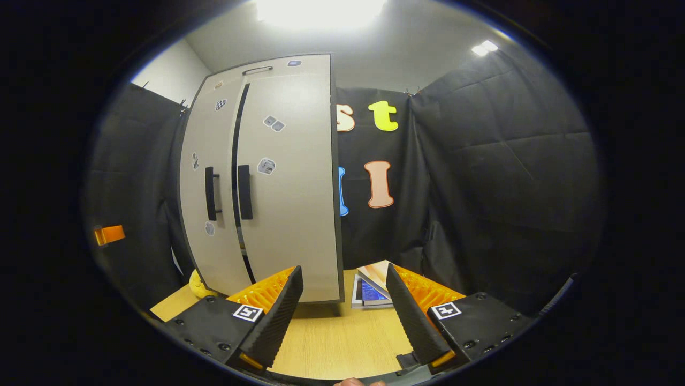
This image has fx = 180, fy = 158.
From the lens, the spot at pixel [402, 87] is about 102 centimetres away.
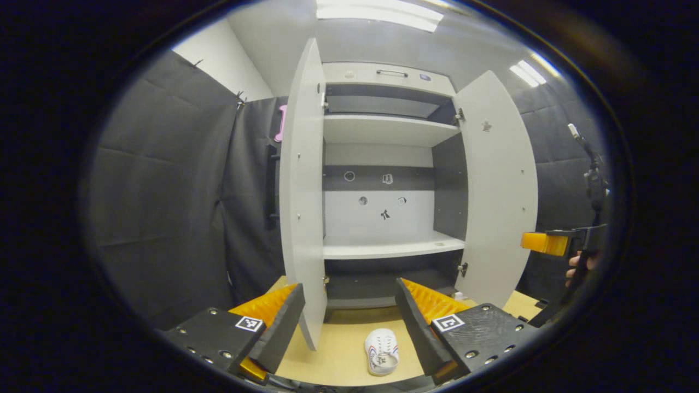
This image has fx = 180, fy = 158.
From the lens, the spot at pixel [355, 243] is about 56 centimetres away.
